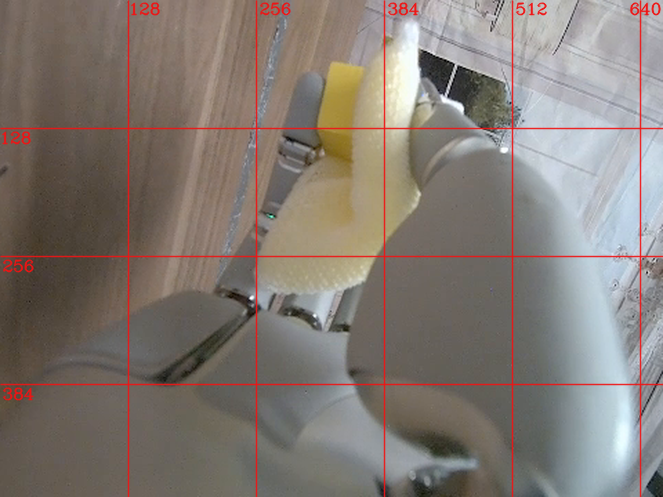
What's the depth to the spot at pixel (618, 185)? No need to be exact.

45 cm

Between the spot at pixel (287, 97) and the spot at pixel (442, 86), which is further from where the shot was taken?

the spot at pixel (442, 86)

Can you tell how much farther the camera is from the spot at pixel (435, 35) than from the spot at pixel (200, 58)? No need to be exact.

27 cm

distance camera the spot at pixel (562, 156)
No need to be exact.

47 cm

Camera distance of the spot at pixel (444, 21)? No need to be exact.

48 cm

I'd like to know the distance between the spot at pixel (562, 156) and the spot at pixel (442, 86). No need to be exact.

23 cm

